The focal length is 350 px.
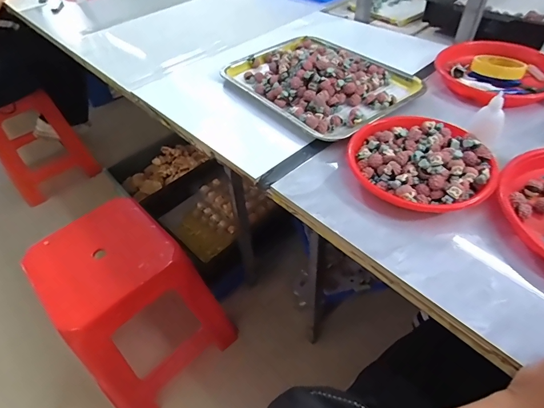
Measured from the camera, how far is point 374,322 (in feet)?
3.637

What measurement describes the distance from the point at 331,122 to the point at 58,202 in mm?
1617

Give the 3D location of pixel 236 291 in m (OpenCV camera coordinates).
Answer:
(-0.124, 0.301, 1.207)

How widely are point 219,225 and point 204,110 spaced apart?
881 millimetres

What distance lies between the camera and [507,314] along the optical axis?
1.217ft

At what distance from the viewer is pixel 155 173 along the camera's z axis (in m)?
1.694

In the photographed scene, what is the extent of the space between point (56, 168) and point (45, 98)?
1.055ft

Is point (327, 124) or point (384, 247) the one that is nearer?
point (384, 247)

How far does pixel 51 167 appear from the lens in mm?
1657

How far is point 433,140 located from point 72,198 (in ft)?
5.517

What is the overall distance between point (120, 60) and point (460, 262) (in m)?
1.915

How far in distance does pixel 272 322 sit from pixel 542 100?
0.944 m

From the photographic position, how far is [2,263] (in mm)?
1555

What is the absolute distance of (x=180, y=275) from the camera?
0.843m

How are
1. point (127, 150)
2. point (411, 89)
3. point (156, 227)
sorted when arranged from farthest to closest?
point (127, 150) > point (156, 227) > point (411, 89)

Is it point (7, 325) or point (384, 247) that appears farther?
point (7, 325)

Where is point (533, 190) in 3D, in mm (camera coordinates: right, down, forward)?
(352, -19, 474)

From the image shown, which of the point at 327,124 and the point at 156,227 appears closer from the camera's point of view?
the point at 327,124

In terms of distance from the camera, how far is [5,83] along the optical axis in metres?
1.414

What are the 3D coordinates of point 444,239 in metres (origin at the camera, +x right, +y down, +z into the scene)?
(0.214, 0.044, 0.436)

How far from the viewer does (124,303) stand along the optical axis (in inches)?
29.93

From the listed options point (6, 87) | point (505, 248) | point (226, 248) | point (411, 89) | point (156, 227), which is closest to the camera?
point (505, 248)

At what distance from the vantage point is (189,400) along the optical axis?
3.426 ft
